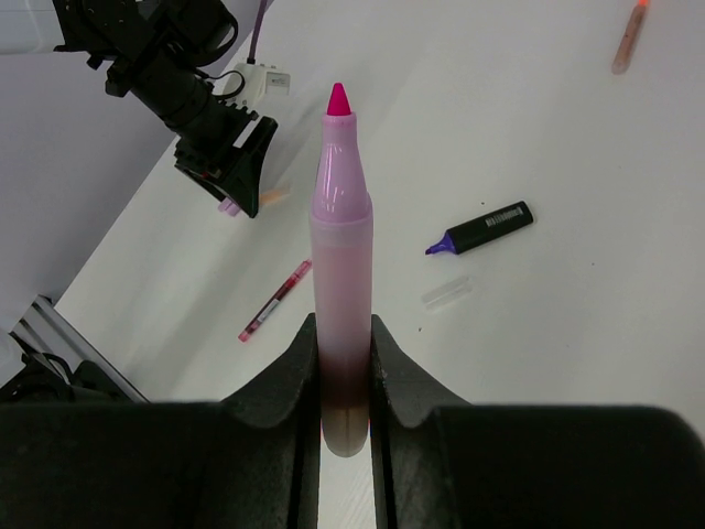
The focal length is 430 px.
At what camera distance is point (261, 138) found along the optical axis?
483mm

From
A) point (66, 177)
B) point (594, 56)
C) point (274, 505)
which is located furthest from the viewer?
point (66, 177)

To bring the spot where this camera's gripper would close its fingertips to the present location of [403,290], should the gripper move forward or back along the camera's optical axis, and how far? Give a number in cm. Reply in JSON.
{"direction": "forward", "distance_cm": 26.2}

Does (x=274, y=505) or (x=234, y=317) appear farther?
(x=234, y=317)

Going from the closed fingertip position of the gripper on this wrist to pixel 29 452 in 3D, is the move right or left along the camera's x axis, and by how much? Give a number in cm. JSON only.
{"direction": "left", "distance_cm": 2.3}

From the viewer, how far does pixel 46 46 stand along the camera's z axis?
319 millimetres

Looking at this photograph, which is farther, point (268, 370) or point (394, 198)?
point (394, 198)

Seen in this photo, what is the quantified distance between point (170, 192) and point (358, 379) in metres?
0.620

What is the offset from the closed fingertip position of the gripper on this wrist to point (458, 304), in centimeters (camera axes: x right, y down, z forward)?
(9.8, 1.4, 23.3)

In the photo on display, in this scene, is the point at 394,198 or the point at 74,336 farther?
the point at 74,336

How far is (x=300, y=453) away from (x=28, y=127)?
740 mm

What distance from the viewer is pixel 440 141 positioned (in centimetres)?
47.0

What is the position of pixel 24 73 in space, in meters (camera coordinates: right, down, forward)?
(-0.447, -0.264, 0.585)

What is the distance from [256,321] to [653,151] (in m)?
0.408

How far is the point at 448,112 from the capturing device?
482mm

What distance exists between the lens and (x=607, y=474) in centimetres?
3.1

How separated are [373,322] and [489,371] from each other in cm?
24.3

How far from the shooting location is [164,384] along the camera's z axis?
0.490 m

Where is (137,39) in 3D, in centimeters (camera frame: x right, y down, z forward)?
(-18.2, -19.3, 36.3)

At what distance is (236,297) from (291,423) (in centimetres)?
45.4

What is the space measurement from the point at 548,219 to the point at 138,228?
56.2 centimetres

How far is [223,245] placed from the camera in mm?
547

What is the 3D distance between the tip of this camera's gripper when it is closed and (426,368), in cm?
24.0

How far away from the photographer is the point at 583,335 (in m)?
0.328

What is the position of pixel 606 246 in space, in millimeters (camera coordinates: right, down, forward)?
(209, -16, 349)

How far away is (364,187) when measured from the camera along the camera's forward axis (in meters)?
0.090

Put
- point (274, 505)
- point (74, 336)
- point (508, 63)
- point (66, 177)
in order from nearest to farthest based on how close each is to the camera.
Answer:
point (274, 505) → point (508, 63) → point (74, 336) → point (66, 177)
